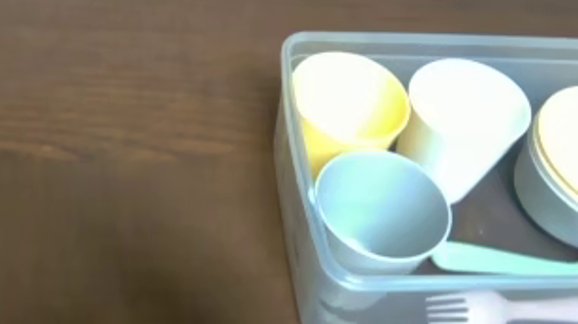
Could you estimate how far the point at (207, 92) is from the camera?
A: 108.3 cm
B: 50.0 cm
B
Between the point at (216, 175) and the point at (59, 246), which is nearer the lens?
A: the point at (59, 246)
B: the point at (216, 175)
A
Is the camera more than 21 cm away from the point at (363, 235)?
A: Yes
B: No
A
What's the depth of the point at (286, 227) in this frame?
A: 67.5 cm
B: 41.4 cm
B
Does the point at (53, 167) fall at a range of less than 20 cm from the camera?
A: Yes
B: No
B
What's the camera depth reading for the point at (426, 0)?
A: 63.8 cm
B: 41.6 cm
A
